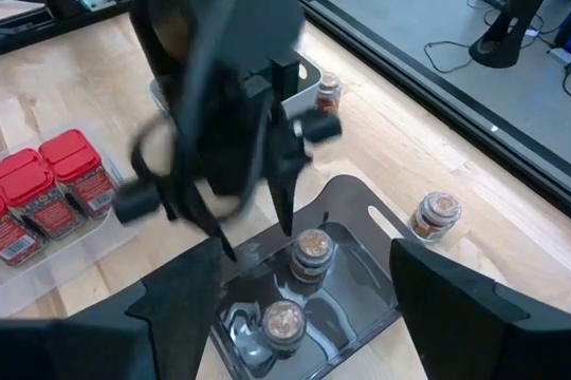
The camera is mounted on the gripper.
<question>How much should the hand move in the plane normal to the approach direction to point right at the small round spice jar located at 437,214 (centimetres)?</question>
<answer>15.8 centimetres right, then 9.1 centimetres down.</answer>
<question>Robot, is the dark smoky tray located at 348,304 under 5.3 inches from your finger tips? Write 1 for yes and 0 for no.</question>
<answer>0</answer>
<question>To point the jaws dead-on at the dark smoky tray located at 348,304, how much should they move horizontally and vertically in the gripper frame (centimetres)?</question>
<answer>6.6 centimetres right, then 18.0 centimetres down.</answer>
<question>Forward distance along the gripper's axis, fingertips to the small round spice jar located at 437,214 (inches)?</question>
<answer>9.0 inches.</answer>
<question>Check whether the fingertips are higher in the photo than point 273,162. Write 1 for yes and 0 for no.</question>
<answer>0.</answer>
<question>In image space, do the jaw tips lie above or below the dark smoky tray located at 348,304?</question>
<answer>Above.</answer>
